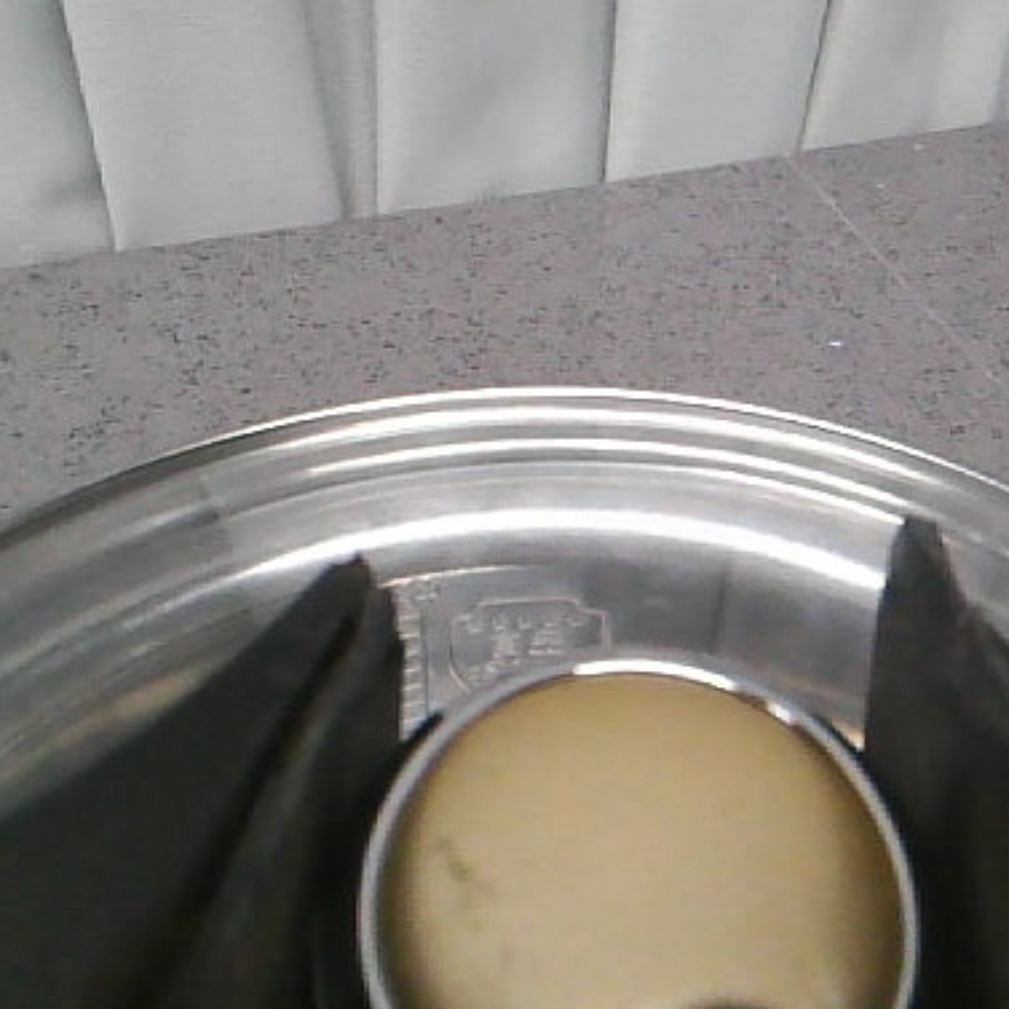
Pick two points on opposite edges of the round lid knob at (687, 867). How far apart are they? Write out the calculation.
Real size ≈ 4.0 cm
Edges: (362, 867), (911, 867)
Size in the image = 911 - 362 = 549 px
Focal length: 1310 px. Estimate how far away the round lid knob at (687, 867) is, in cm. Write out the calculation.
Distance from the camera = focal length · real size / size in the image = 1310 · 4.0 / 549 = 9.5 cm
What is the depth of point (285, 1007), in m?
0.09
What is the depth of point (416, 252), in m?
0.49
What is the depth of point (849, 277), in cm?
50.5
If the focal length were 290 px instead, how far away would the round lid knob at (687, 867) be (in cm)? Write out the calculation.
Distance from the camera = focal length · real size / size in the image = 290 · 4.0 / 549 = 2.1 cm
